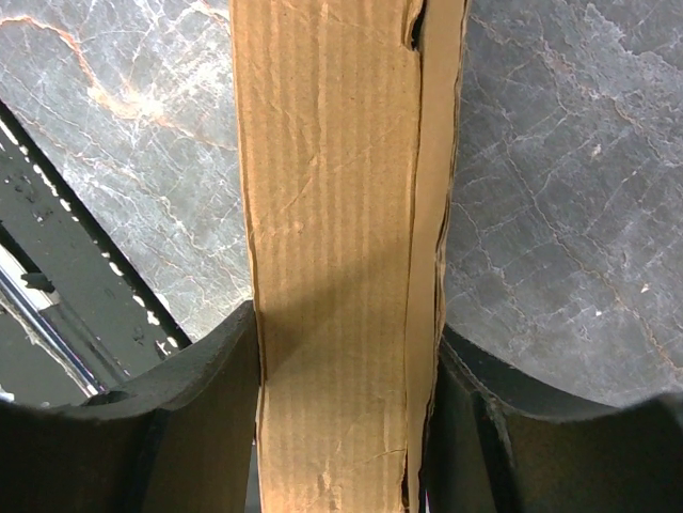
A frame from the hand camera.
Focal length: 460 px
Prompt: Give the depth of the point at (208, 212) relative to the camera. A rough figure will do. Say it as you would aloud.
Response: Two hundred thirty-two millimetres.

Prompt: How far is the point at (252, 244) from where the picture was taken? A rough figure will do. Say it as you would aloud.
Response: One hundred thirty millimetres.

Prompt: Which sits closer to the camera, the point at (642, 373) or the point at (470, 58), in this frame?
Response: The point at (470, 58).

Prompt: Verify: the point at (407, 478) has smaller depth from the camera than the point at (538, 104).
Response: Yes.

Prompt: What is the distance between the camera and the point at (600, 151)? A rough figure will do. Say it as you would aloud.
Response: Two hundred six millimetres.

